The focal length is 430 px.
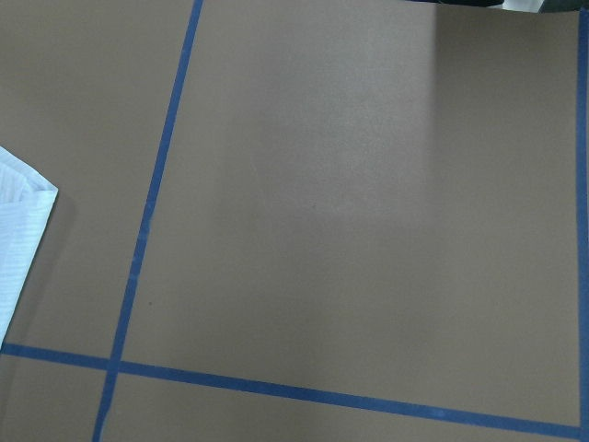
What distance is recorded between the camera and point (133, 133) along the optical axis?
1.405 ft

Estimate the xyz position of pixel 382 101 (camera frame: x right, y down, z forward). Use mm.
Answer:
(86, -117, 423)

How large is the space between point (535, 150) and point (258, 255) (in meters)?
0.281

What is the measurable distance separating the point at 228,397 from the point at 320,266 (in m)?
0.138

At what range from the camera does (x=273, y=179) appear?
41.0 cm

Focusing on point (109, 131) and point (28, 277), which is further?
point (109, 131)

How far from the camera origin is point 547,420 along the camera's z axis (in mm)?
350

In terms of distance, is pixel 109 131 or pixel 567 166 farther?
pixel 109 131

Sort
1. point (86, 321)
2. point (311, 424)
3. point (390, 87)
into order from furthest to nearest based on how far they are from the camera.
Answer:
point (390, 87) → point (86, 321) → point (311, 424)

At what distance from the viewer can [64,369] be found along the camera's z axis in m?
0.377

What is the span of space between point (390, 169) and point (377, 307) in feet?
0.425

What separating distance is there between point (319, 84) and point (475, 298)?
0.253m

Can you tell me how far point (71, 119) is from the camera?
43.6cm

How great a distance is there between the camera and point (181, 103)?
17.06 inches

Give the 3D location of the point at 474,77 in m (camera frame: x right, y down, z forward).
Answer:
(0.178, -0.142, 0.425)

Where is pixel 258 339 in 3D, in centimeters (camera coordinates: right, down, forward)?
(-3.3, 10.6, 37.5)

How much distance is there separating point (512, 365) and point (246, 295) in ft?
0.776

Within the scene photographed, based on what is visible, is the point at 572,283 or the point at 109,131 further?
the point at 109,131

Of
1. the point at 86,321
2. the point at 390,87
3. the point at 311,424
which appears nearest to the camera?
the point at 311,424

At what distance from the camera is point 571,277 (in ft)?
1.231

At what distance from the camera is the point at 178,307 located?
15.17 inches

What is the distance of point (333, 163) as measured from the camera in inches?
16.17

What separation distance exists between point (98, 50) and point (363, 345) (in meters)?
0.404
